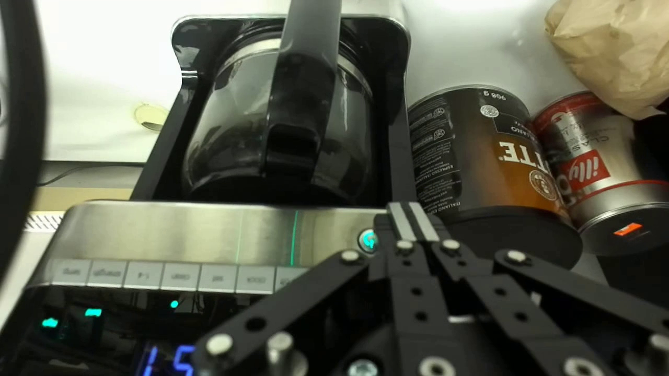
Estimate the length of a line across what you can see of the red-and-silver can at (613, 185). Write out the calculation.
Physical size ~ 16.5 cm
Edges: (575, 94), (641, 251)
Size in pixels = sqrt((641 - 575)**2 + (251 - 94)**2) = 170 px
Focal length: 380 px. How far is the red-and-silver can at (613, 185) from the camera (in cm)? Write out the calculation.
Distance from the camera = focal length * physical size / size in pixels = 380 * 16.5 / 170 = 36.9 cm
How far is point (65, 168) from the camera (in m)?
0.749
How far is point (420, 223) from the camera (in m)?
0.151
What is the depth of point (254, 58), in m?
0.292
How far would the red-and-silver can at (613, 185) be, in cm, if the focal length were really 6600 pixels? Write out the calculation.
Distance from the camera = focal length * physical size / size in pixels = 6600 * 16.5 / 170 = 640.6 cm
